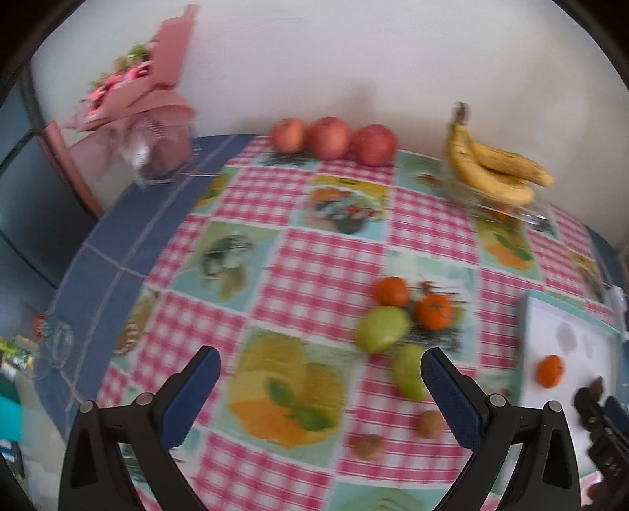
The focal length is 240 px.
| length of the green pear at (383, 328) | 5.4 cm |
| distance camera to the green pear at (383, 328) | 19.6 cm |
